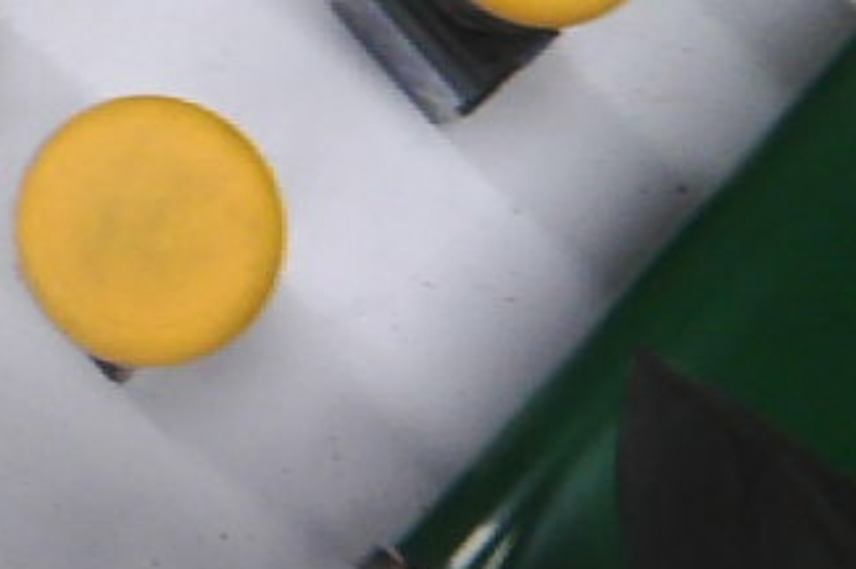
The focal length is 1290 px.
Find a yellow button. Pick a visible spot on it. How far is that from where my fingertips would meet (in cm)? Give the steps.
Where the fingertips would meet: pixel (279, 545), depth ≈ 11.6 cm
Yellow button: pixel (151, 227), depth ≈ 18.0 cm
Ahead = object depth - fingertip depth = 18.0 - 11.6 = 6.4 cm
Right of the fingertips ≈ -1.8 cm
Down from the fingertips ≈ -2.6 cm
Straight-line distance = √(ahead² + right² + down²) = √(6.4² + (-1.8)² + (-2.6)²) = 7.1 cm
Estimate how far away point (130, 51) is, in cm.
26.0
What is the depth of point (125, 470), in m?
0.25
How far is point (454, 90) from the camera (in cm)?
24.3
